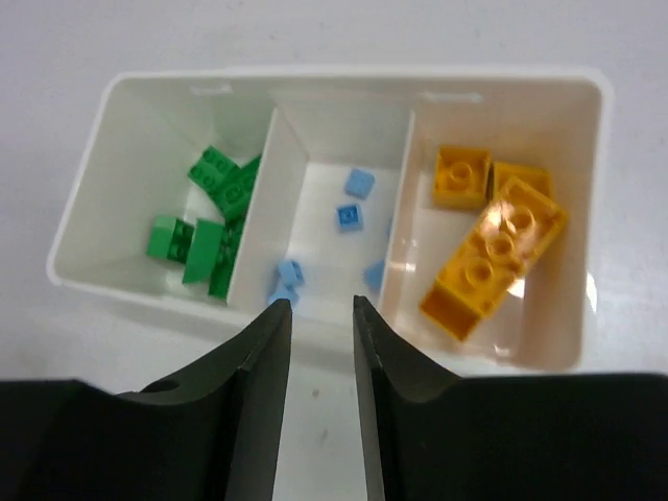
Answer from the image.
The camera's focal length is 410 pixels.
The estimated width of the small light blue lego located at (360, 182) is 0.7 in.
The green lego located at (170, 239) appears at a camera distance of 11.6 in.
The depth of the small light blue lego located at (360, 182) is 11.3 in.
